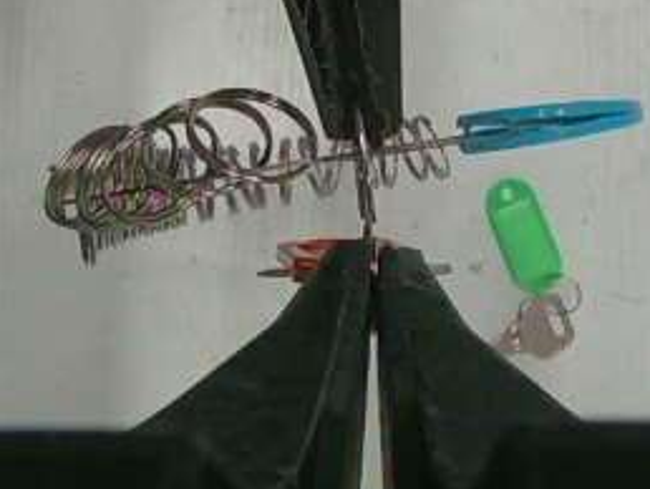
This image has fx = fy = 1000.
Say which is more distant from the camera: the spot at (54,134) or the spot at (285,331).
I'd go with the spot at (54,134).
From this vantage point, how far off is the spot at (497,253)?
Looks like 41.0 centimetres.
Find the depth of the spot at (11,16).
37.3 centimetres.
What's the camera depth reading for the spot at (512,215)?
Approximately 40.7 centimetres.
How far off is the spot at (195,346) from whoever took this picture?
Roughly 38.9 centimetres from the viewpoint.
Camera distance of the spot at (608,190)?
I'd estimate 41.8 centimetres.
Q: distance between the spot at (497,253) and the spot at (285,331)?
It comes to 31.2 centimetres.
